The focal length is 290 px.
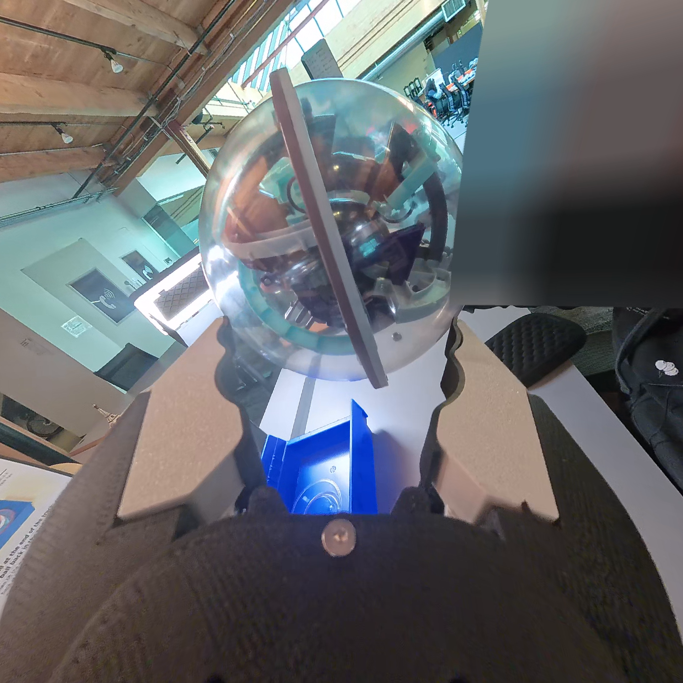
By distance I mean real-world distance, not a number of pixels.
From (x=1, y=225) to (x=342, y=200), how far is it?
5.924m

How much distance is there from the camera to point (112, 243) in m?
4.998

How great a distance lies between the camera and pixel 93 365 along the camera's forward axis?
4.173m

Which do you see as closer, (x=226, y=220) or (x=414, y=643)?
(x=414, y=643)

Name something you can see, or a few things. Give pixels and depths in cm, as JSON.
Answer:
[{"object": "blue box", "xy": [325, 465], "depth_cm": 59.9}, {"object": "maze ball", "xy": [329, 229], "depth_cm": 8.8}, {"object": "white worktop", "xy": [399, 414], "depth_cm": 58.8}]

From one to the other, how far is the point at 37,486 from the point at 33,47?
14.935ft

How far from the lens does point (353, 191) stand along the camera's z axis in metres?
0.103

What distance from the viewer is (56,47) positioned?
2.871 meters

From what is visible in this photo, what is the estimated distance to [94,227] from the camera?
15.809 ft

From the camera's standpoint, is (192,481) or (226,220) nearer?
(192,481)

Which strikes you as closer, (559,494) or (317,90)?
(559,494)

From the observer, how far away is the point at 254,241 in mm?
107

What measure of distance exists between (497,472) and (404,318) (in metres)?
0.062

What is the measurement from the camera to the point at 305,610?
42 millimetres

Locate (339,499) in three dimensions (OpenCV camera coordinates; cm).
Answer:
(-0.4, 28.3, 51.2)

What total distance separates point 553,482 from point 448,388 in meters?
0.045

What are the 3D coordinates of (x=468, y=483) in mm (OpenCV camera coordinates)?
(28, 31, 63)

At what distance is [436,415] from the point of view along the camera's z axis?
8.0cm
